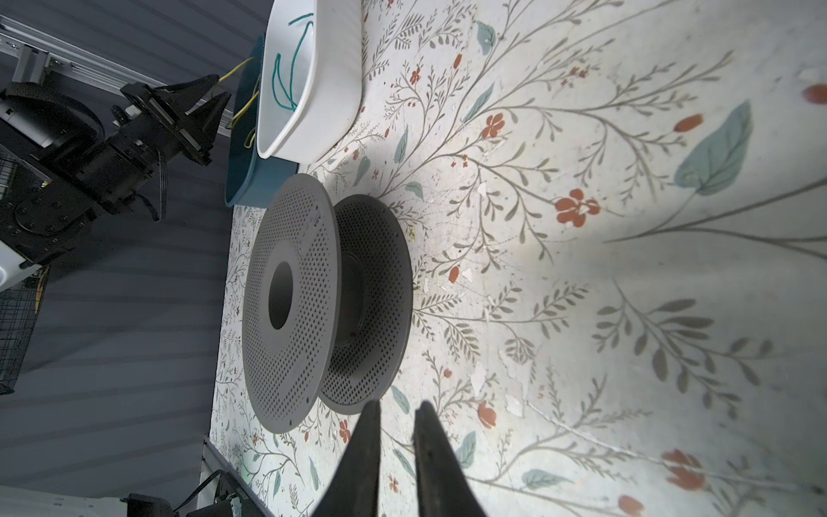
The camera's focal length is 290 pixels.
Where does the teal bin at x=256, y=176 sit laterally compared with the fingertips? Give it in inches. About 7.7 inches to the left, I think.
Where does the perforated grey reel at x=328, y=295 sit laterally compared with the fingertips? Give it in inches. About 1.7 inches to the left, I think.
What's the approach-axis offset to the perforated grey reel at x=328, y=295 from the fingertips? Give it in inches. I'd say 3.6 inches.
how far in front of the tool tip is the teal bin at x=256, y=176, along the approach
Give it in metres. Looks like 0.350 metres.
